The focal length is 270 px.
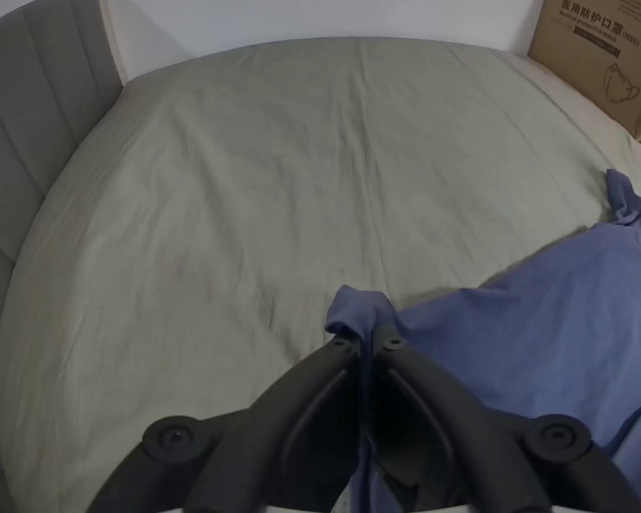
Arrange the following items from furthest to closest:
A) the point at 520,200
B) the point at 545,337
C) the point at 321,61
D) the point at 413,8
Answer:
the point at 413,8, the point at 321,61, the point at 520,200, the point at 545,337

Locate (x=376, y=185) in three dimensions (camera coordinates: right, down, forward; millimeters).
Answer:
(60, -76, 280)

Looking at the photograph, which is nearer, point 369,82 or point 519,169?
point 519,169

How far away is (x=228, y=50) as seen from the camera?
0.614 m

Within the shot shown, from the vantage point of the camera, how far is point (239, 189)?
0.288 m

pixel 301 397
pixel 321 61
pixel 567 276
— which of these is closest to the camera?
pixel 301 397

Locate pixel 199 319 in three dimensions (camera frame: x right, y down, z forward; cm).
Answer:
(-10.2, 5.4, 21.5)

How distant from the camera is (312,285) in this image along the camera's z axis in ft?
0.741

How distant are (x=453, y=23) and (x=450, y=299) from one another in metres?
0.955

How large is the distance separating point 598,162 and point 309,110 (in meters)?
0.537

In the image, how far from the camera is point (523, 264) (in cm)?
21.2

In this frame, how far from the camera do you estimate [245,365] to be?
0.195 m

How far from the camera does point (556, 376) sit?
6.04 inches

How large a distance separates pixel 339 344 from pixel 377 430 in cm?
4.0

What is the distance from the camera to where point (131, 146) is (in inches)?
14.47

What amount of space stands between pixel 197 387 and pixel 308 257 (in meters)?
0.143

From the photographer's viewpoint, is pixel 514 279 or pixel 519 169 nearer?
pixel 514 279

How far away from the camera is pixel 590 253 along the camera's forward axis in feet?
0.655

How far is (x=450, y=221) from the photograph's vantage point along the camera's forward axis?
0.817ft

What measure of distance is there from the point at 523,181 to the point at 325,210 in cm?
26.0

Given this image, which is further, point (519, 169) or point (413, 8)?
point (413, 8)

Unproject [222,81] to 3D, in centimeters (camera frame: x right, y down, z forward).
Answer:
(-22.1, -35.4, 47.2)

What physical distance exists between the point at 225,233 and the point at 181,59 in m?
0.739
